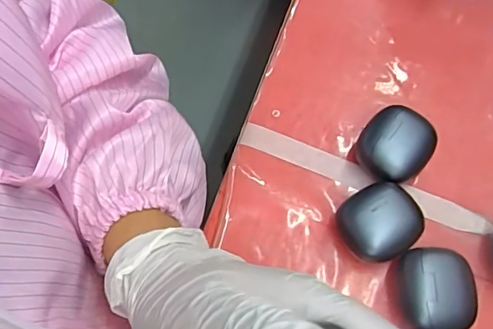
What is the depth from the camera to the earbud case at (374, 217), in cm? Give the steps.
Opposite edges: (348, 248), (411, 197)
Real span across the view ≈ 5.6 cm
Apparent span = √((411 − 348)² + (248 − 197)²) = 81 px
Focal length ≈ 470 px
Distance = focal length × real span ÷ apparent span = 470 × 5.6 ÷ 81 = 32.5 cm
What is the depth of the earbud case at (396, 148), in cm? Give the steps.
Opposite edges: (421, 115), (373, 176)
Real span across the view ≈ 5.8 cm
Apparent span = √((421 − 373)² + (176 − 115)²) = 78 px
Distance = focal length × real span ÷ apparent span = 470 × 5.8 ÷ 78 = 34.9 cm
